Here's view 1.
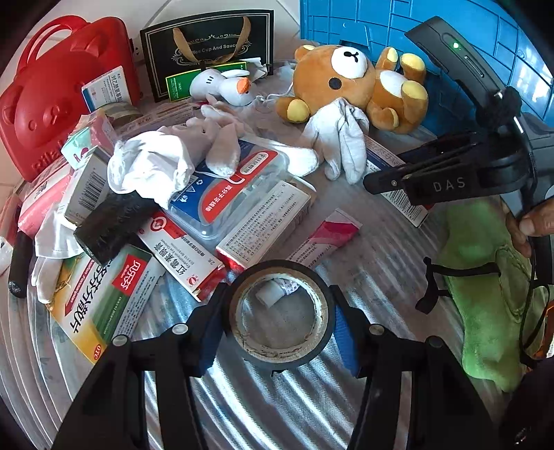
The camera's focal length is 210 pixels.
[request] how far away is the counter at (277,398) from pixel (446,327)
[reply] It comes to 12.6 centimetres.
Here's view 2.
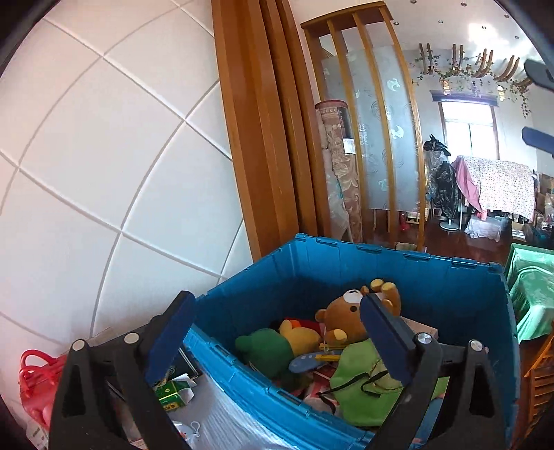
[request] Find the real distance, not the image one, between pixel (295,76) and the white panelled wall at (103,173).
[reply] Roughly 88.4 centimetres in a straight line.
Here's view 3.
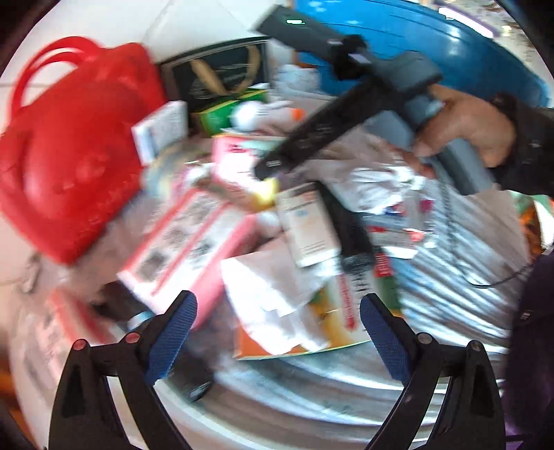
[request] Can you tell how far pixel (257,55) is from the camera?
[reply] Depth: 33.8 centimetres.
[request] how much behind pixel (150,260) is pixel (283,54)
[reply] By about 52.0 centimetres.
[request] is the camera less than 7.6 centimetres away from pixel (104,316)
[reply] no
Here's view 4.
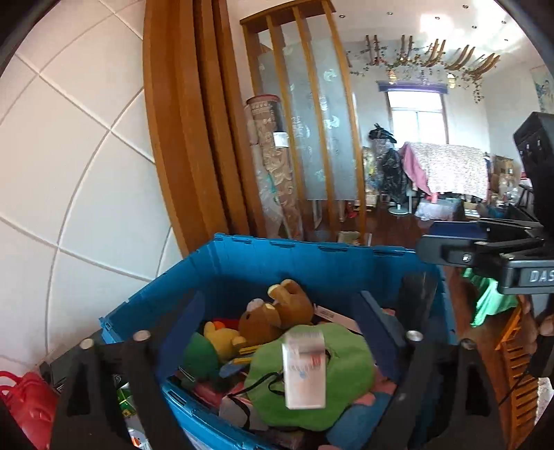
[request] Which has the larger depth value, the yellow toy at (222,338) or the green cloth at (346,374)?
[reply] The yellow toy, it's more distant.
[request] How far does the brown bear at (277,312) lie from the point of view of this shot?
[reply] It's 39.1 centimetres away.
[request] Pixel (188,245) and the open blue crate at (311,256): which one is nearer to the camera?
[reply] The open blue crate at (311,256) is nearer the lens.
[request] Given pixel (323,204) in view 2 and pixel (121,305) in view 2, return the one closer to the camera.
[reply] Pixel (121,305) in view 2 is nearer.
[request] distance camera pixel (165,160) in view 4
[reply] Its depth is about 61.7 centimetres.
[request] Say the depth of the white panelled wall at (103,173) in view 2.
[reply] Maybe 43.4 centimetres.
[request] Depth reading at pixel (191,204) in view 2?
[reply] Approximately 67.1 centimetres.
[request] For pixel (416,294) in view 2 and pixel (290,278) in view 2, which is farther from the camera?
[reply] Pixel (290,278) in view 2 is farther.
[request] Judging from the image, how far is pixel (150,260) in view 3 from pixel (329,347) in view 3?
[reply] They're about 15.5 centimetres apart.
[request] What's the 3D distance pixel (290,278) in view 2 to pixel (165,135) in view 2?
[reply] I'd say 58.9 centimetres.
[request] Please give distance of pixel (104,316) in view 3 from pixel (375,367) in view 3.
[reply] The distance is about 25.5 centimetres.
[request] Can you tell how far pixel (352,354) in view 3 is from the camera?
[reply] Pixel (352,354) in view 3 sits about 14.3 centimetres away.
